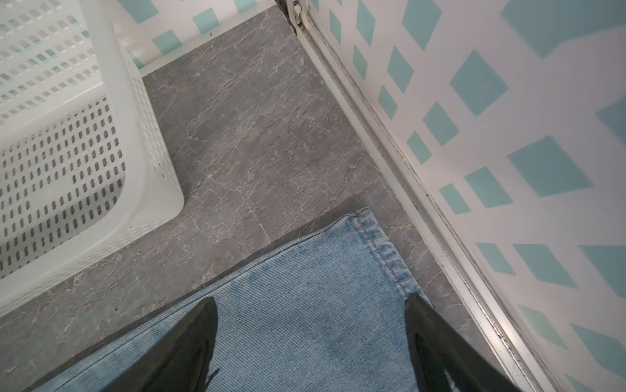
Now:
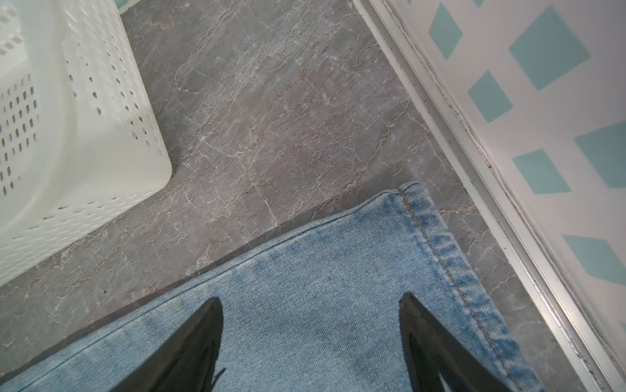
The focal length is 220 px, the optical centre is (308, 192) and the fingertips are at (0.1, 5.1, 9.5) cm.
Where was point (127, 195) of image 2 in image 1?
[153, 222]
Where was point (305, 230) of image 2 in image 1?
[289, 246]
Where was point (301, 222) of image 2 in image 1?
[288, 240]
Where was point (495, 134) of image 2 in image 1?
[427, 171]
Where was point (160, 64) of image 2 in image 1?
[175, 118]
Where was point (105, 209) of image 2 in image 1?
[132, 234]
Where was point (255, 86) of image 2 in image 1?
[252, 137]
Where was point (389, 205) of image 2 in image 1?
[349, 224]
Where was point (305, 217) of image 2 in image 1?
[291, 236]
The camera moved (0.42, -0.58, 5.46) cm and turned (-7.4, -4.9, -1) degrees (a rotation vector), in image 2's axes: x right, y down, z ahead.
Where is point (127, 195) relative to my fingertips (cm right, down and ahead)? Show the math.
In image 1: (153, 222)
Lens distortion: small
Corrected for the turn = (153, 222) rotated by (7.4, 4.9, 1) degrees = (180, 190)
Disparity in x = 180 - 127 = 53 px
Pixels from centre = 180 - 308 = -128 px
Depth = (focal length * move right - pixels from centre * move ahead) / disparity = (220 * 0.42 - (-128) * 5.46) / 53 = (92.4 - (-698.88)) / 53 = 791.28 / 53 = 14.9 cm
Right of the camera = (x - centre x) * depth / focal length = (127 - 308) * 14.9 / 220 = -12.3 cm
Down from the camera = (y - centre y) * depth / focal length = (195 - 192) * 14.9 / 220 = 0.2 cm
From the fingertips = (right, down, depth) - fingertips = (-12.3, 0.2, 14.9) - (0.1, 5.1, 9.5) = (-12.4, -4.9, 5.4) cm
If I closed now, would that point be between the fingertips? no
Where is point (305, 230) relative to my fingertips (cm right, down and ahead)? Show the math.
In image 1: (289, 246)
Lens distortion: small, but non-square pixels can throw off triangulation
Depth ≈ 16.8 cm
Right of the camera ≈ -0.3 cm
Down from the camera ≈ 2.7 cm
From the fingertips = (right, down, depth) - fingertips = (-0.3, 2.7, 16.8) - (0.1, 5.1, 9.5) = (-0.4, -2.4, 7.3) cm
If I closed now, would that point be between the fingertips? no
